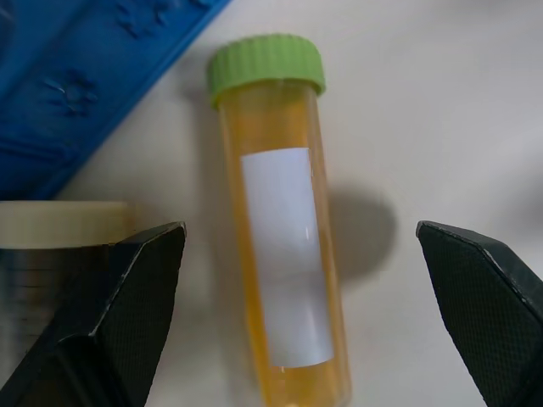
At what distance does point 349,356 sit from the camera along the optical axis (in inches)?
4.21

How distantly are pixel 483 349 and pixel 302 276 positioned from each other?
0.143 ft

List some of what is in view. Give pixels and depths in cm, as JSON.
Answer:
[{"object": "loose yellow test tube", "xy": [285, 263], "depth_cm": 9.3}, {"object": "cream-capped dark tube", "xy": [61, 228], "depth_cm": 9.1}]

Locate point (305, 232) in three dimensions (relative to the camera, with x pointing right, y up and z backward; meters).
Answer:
(0.009, -0.008, -0.093)

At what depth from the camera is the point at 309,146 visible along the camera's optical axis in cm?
9.6

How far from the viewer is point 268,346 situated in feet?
0.313

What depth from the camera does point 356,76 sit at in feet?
0.360

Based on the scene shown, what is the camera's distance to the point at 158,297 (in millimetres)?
79

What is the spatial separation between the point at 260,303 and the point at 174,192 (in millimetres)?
46

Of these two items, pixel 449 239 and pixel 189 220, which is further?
pixel 189 220

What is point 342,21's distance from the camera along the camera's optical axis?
0.111 m

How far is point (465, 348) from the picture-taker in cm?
7.9

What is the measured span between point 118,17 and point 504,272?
0.359 feet

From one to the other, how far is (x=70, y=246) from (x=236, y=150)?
52 mm

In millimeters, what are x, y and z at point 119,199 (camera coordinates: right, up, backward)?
(-51, 1, -114)

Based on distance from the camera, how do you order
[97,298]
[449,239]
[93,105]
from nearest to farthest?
1. [97,298]
2. [449,239]
3. [93,105]

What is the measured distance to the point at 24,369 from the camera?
0.052 m

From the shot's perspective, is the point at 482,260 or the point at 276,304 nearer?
the point at 482,260
